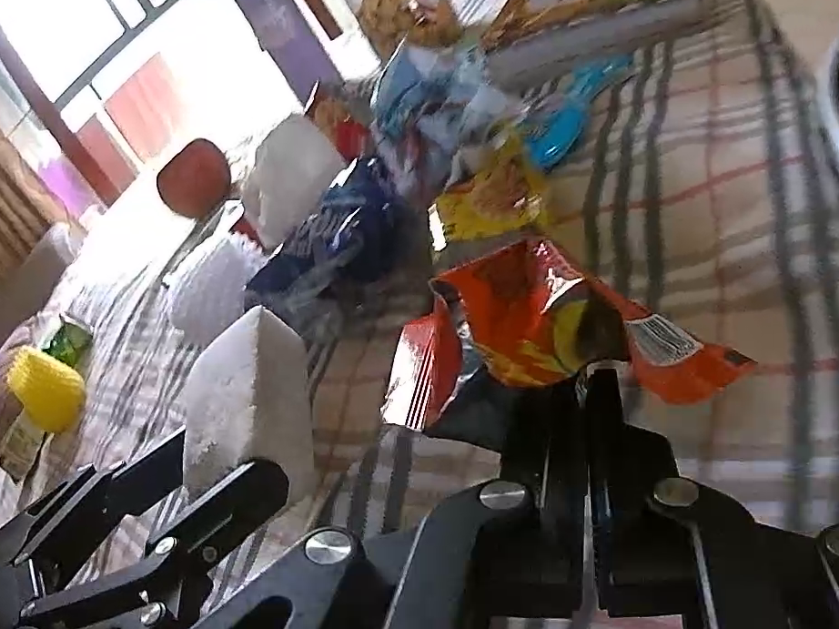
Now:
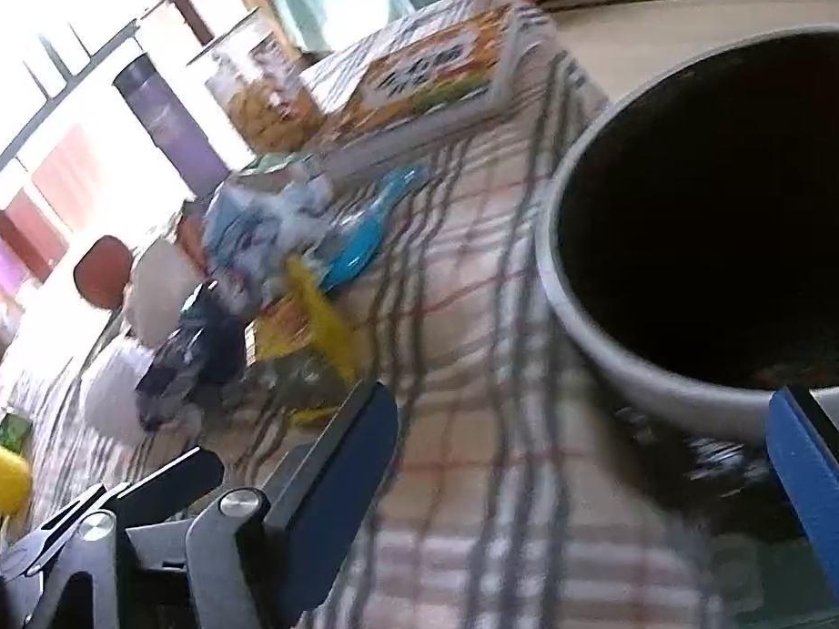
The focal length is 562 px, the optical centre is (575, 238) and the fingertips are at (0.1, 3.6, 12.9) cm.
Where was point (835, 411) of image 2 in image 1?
out of view
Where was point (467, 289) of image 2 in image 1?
[729, 175]
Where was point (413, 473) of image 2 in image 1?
[674, 387]
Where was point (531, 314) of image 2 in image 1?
[825, 199]
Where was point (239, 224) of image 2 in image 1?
[420, 89]
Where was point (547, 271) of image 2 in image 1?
out of view
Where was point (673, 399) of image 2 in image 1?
out of view
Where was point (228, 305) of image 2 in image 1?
[393, 185]
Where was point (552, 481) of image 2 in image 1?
out of view
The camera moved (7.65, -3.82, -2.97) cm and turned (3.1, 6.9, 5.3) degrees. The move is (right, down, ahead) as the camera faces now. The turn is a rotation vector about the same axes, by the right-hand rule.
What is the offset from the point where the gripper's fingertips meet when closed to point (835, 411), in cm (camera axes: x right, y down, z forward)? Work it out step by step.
Same point in image 1: out of view, so can't triangulate
Depth ≈ 13.0 cm
Right of the camera ≈ 6.8 cm
Down from the camera ≈ 4.5 cm
From the fingertips = (right, down, depth) - fingertips = (6.8, 4.5, 13.0) - (0.1, 3.6, 12.9) = (6.7, 0.9, 0.1) cm
If I closed now, would that point be between the fingertips? no
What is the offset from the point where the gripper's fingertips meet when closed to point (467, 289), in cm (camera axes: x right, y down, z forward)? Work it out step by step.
Same point in image 1: (729, 175)
Lens distortion: small
Without the rotation = (729, 175) rotated by (-3.1, -6.9, -5.3) degrees = (653, 196)
Parallax in x = 653 - 467 = 186 px
Pixels from centre = 653 - 575 = 78 px
Depth = (focal length × move right - pixels from centre × move ahead) / parallax = (562 × 7.65 - 78 × (-2.97)) / 186 = (4299.3 - (-231.66)) / 186 = 4530.96 / 186 = 24.4 cm
Right of the camera = (x - centre x) × depth / focal length = (467 - 575) × 24.4 / 562 = -4.7 cm
Down from the camera = (y - centre y) × depth / focal length = (289 - 238) × 24.4 / 562 = 2.2 cm
From the fingertips = (right, down, depth) - fingertips = (-4.7, 2.2, 24.4) - (0.1, 3.6, 12.9) = (-4.8, -1.4, 11.5) cm
If I closed now, would that point be between the fingertips? no
